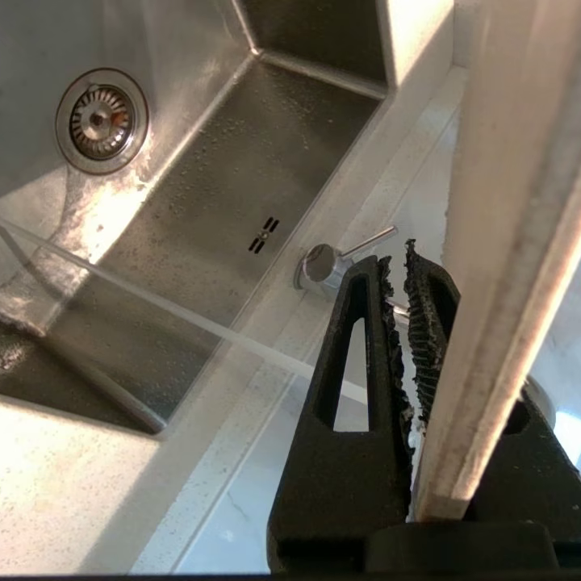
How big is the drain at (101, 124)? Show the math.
True size ≈ 11.4 cm
Edge pixels: (101, 68), (101, 173)
Size in the image = 173 − 68 = 105 px
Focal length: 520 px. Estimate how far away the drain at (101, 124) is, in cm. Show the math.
Distance = focal length × true size ÷ size in the image = 520 × 11.4 ÷ 105 = 56.5 cm
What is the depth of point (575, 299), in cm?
63.6
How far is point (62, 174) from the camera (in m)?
0.55
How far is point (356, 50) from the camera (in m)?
0.64
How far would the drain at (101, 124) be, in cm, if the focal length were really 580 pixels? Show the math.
Distance = focal length × true size ÷ size in the image = 580 × 11.4 ÷ 105 = 63.0 cm
